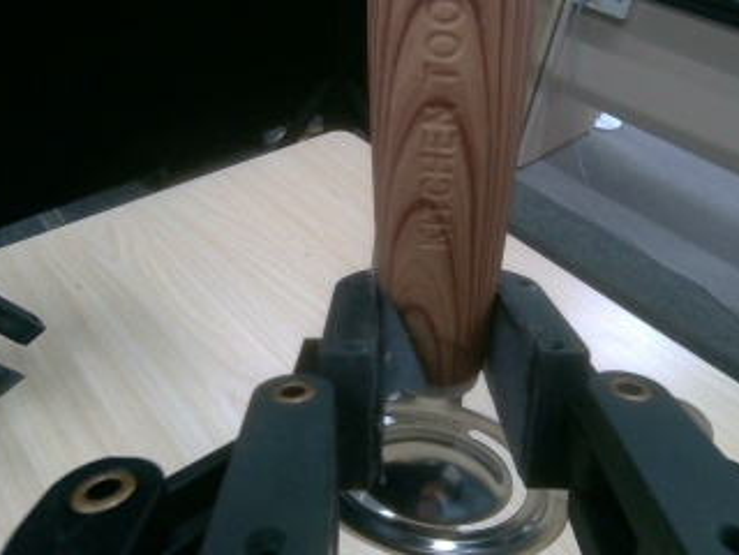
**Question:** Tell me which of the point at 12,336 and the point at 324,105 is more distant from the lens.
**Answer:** the point at 324,105

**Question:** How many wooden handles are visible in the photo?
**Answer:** One wooden handle

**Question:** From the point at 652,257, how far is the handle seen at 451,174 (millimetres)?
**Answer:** 1888 mm

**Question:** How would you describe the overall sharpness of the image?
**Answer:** Somewhat soft and slightly grainy

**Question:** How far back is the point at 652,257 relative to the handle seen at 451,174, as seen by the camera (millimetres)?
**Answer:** 1620 mm

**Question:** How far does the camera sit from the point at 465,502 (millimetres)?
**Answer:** 92 mm

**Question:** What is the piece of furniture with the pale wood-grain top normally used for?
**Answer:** It is a table, which is normally used as a raised flat surface for placing or working on objects.

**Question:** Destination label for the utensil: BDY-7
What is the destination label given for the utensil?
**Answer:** BDY-7

